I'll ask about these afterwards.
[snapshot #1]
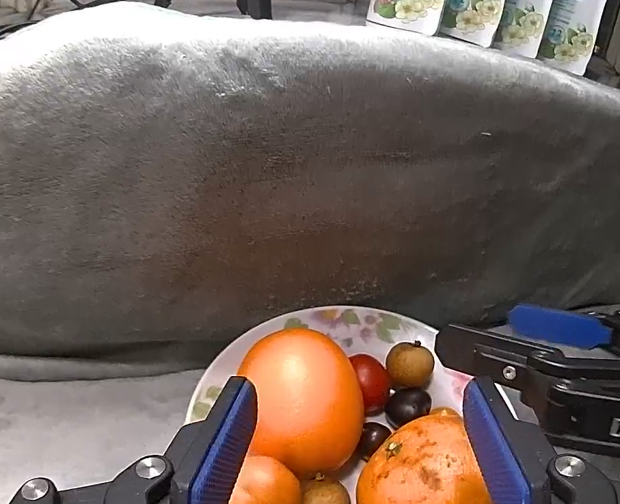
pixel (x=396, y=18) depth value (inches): 13.5
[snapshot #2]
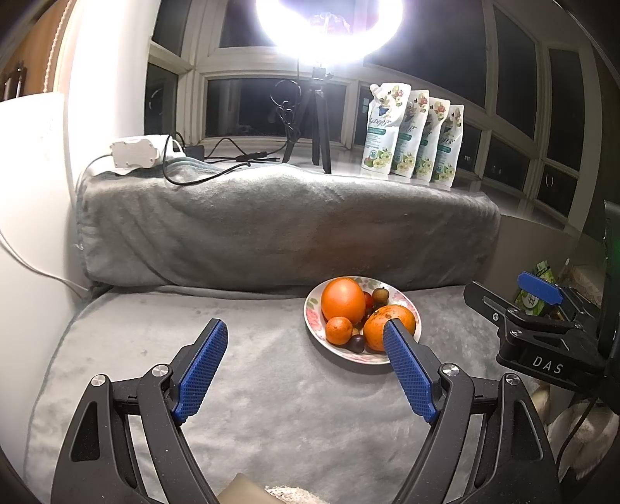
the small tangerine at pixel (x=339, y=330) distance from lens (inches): 11.2
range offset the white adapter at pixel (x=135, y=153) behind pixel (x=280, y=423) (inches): 2.8
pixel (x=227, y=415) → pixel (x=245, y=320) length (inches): 6.1
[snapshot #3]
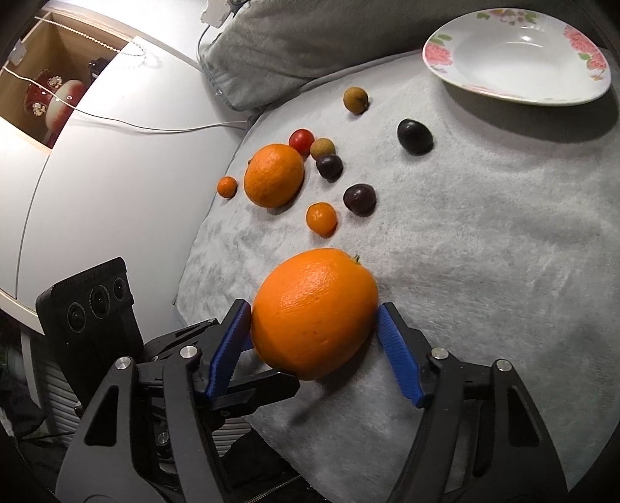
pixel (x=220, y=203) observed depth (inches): 16.1
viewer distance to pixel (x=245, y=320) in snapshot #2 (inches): 13.6
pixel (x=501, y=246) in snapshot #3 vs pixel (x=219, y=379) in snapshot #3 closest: pixel (x=219, y=379) in snapshot #3
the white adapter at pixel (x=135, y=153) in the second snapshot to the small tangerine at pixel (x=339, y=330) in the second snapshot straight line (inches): 16.2
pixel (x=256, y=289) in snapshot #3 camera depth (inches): 8.8
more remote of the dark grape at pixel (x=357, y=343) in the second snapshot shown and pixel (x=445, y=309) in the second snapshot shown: pixel (x=445, y=309) in the second snapshot shown
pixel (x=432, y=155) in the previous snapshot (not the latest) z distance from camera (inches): 19.0
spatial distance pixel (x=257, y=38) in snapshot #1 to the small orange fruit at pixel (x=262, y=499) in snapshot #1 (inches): 7.7
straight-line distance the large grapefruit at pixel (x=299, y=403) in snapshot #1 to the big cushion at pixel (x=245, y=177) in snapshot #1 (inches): 4.1
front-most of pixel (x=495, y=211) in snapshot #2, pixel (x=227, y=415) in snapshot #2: pixel (x=227, y=415) in snapshot #2
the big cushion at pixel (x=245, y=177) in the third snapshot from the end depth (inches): 7.4
